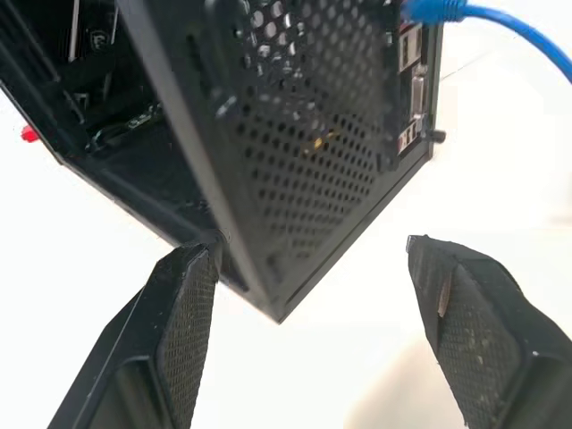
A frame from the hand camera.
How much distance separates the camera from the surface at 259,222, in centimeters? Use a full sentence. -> In this image, the depth of the surface at 259,222 is roughly 15.6 centimeters.
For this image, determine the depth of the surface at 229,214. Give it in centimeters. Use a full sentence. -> The estimated depth of the surface at 229,214 from the camera is 14.1 centimeters.
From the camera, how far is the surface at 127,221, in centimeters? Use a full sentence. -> Measured from the camera, the surface at 127,221 is 30.5 centimeters away.
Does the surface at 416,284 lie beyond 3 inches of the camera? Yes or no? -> yes
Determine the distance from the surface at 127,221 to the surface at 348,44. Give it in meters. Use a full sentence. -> Between the surface at 127,221 and the surface at 348,44, the distance is 0.237 meters.
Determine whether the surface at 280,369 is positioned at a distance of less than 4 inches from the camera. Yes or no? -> no
